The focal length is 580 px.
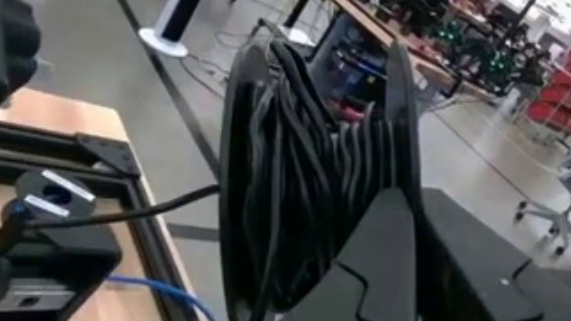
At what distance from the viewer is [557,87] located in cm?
490.4

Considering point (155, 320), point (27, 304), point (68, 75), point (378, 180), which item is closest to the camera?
point (378, 180)

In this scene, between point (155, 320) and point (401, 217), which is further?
point (155, 320)

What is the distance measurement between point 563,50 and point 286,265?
547.9cm

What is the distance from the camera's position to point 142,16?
3.519 meters

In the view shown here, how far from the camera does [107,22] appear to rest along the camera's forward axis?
10.616 feet

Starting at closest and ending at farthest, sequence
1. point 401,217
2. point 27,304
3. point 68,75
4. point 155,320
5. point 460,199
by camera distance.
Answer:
point 401,217, point 27,304, point 155,320, point 68,75, point 460,199

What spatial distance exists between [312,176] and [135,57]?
3.055 meters

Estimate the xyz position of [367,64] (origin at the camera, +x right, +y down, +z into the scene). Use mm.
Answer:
(479, -553, 3226)

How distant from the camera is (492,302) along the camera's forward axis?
0.061m

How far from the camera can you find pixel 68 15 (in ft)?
9.978

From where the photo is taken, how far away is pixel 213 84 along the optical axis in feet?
10.730

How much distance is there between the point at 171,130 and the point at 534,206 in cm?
284.9

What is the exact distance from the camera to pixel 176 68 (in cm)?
318.4

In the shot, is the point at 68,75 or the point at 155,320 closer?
the point at 155,320

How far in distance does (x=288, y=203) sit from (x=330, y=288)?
2.23 inches

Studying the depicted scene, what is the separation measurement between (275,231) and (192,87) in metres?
3.017

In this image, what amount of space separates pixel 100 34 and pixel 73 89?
2.324ft

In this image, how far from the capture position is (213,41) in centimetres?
385.0

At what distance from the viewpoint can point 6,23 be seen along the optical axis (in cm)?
16.3

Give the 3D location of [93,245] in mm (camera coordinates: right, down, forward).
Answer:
(-70, 31, 222)

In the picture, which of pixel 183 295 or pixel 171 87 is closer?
pixel 183 295

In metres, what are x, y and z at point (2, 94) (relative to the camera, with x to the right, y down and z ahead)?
(-0.075, -0.018, 0.161)
